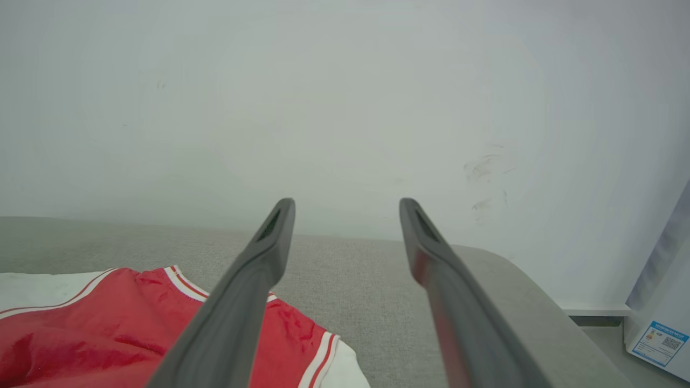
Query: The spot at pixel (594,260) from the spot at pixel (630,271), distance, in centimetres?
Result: 13.3 centimetres
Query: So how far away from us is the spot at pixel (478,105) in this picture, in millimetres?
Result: 568 millimetres
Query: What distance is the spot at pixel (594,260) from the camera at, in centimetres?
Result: 68.3 centimetres
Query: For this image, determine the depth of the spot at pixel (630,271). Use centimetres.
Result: 69.3 centimetres
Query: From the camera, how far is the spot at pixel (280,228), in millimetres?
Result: 92 millimetres
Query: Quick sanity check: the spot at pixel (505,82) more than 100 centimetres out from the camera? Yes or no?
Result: no
